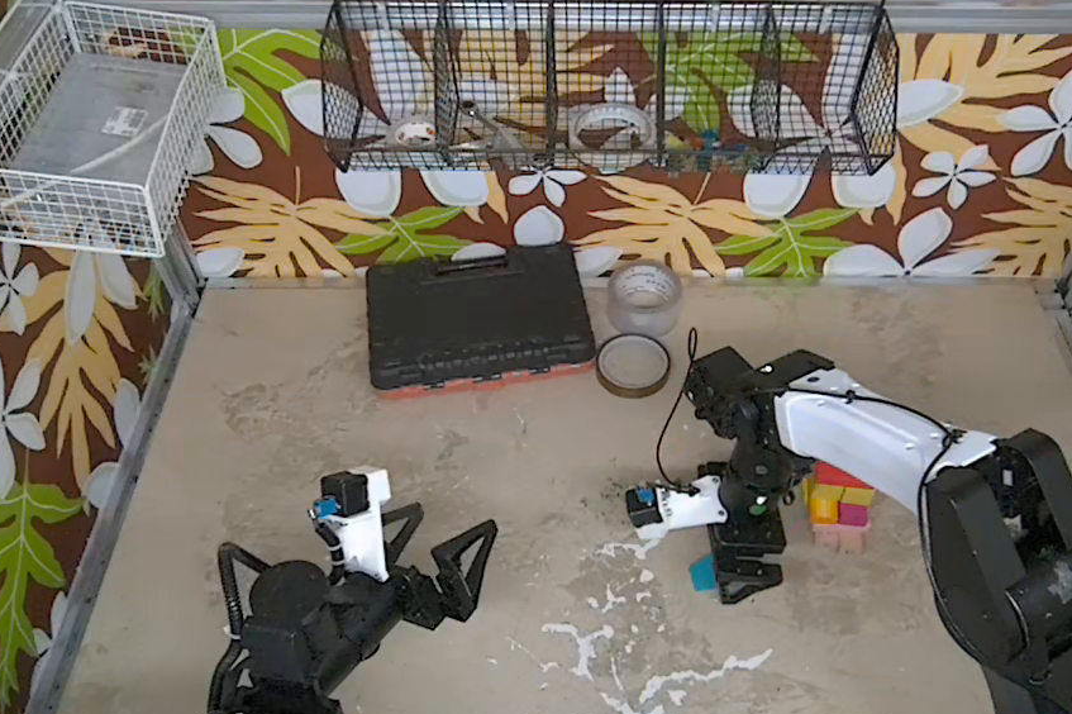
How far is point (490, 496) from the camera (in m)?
1.026
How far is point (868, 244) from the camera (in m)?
1.218
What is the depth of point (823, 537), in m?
0.979
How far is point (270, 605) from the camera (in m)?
0.666
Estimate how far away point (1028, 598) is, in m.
0.569
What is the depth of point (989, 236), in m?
1.221
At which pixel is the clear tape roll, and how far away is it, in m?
(644, 296), 1.213 m
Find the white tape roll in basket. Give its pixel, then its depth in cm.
(599, 124), 99.8 cm
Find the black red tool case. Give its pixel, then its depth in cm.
(484, 319), 114.6 cm
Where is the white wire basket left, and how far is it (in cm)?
(87, 128), 87.6 cm
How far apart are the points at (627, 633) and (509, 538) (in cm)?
16.3
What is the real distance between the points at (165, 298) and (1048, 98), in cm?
112.0
